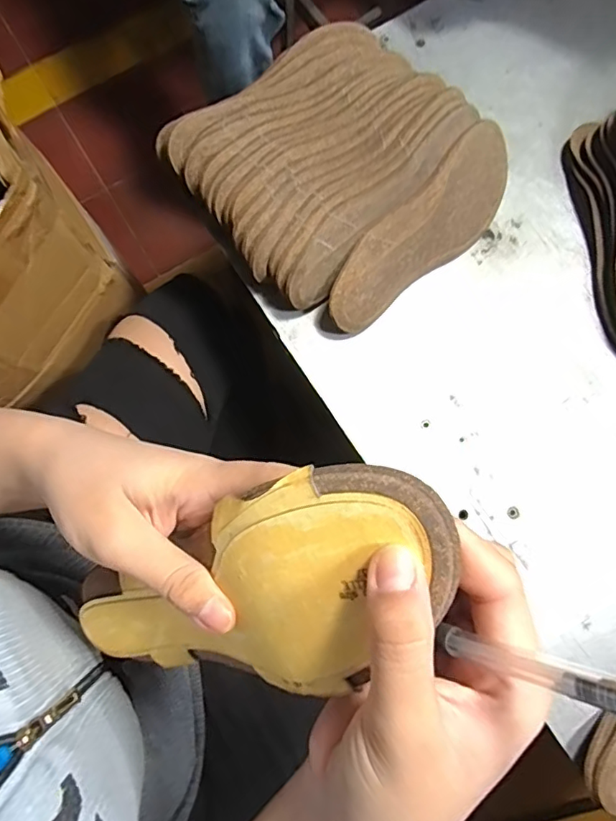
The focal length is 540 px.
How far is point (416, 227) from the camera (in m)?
0.481
